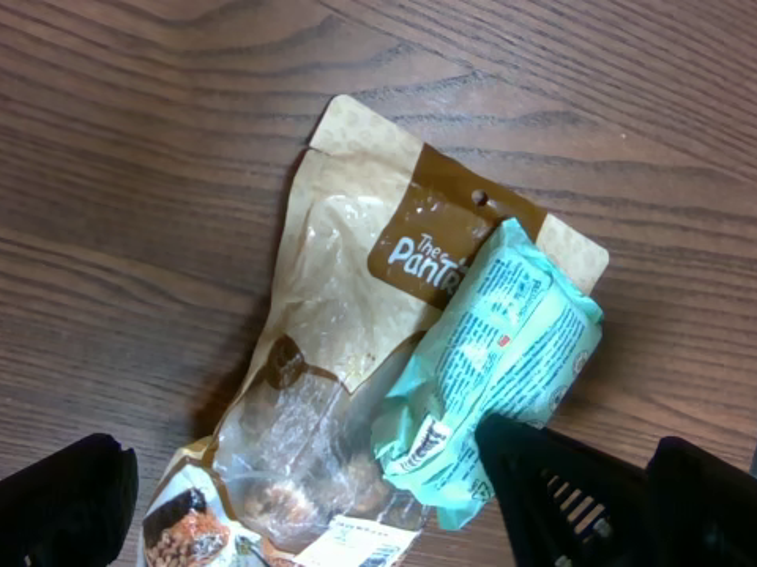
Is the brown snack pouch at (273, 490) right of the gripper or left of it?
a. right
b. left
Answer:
b
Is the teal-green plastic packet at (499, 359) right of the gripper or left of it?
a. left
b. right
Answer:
b
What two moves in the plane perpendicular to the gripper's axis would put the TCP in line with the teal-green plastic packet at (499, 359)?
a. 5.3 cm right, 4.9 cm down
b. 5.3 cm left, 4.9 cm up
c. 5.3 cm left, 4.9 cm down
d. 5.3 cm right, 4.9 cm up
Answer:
a
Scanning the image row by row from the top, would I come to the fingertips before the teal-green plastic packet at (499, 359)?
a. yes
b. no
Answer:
b
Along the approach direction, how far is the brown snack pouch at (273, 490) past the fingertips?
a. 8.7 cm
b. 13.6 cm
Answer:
a
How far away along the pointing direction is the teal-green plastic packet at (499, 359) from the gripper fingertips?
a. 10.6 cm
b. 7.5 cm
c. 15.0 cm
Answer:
a
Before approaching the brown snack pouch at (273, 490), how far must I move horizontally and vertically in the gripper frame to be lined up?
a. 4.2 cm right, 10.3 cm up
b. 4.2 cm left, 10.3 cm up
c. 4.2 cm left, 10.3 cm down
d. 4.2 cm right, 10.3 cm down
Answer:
c
